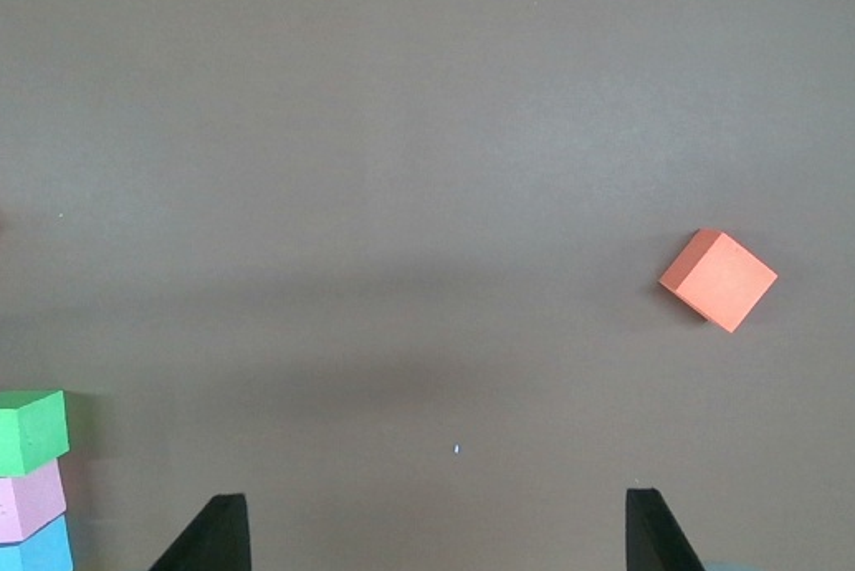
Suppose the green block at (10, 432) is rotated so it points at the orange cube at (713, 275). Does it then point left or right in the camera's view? right
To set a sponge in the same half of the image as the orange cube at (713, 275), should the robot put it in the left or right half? right
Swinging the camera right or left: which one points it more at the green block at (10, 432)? left
